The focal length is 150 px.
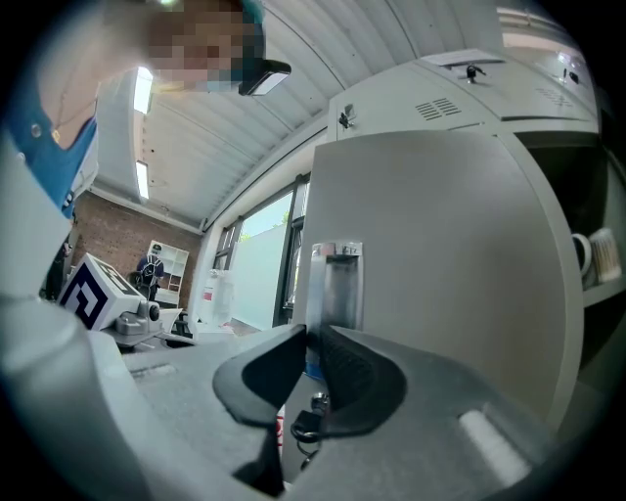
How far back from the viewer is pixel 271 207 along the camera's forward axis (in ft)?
7.008

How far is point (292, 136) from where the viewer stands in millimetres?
1378

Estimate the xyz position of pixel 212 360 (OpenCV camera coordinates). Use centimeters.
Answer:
(-4.2, 4.6, 4.6)

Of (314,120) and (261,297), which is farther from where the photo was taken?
(261,297)

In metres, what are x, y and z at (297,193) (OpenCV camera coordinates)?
(-0.180, -0.653, 1.612)

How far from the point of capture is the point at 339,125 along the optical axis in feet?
0.987

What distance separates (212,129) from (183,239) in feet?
10.828

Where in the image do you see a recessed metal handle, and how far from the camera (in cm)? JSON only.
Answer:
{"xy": [337, 279], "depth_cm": 11.4}

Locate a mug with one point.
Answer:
(585, 256)

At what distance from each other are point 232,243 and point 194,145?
1782 millimetres

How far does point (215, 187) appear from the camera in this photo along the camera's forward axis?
2.379 meters

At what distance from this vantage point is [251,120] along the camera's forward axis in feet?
4.247

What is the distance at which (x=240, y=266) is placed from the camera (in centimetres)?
220.8

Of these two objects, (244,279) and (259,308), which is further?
(244,279)

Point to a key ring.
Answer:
(306,430)

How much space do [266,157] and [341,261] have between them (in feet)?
6.969

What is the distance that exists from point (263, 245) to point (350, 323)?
194.3 centimetres

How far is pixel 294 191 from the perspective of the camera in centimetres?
163.9

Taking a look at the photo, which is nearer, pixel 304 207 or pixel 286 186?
pixel 304 207

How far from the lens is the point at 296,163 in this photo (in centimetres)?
155.7
